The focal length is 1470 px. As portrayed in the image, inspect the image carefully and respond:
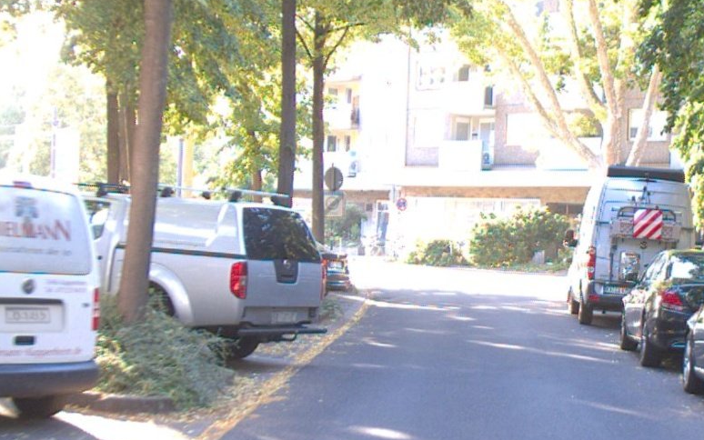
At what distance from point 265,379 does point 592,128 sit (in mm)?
42747

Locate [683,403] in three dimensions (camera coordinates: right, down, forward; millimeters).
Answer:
(3125, 1655, 13631)

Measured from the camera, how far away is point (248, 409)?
12.7 metres

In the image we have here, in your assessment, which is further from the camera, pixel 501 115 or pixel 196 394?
pixel 501 115

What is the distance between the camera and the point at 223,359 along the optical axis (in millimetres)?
14564

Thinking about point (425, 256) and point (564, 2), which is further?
point (425, 256)

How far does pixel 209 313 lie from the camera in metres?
16.1

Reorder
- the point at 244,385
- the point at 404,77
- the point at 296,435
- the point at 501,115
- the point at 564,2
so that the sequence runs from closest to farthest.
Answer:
the point at 296,435
the point at 244,385
the point at 564,2
the point at 501,115
the point at 404,77

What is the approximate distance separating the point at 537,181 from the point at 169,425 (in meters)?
55.5

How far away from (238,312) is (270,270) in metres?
0.63

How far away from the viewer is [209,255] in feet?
52.9

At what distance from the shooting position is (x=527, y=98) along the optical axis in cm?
5640

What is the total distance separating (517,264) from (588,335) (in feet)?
114

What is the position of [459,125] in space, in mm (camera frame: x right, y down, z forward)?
(5437, -4521, 73722)

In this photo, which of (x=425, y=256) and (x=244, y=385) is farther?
(x=425, y=256)

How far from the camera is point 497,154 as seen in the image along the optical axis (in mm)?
70576

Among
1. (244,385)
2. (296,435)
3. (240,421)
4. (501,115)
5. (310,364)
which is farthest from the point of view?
(501,115)

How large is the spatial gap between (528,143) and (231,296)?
5407 cm

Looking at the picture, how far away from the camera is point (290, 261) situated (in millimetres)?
16590

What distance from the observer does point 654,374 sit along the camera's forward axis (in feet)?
54.4

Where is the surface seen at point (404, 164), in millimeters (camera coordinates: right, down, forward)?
(2729, -2762, 75825)

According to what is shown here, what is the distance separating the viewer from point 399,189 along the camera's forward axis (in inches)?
2987

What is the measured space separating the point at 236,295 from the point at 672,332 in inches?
204
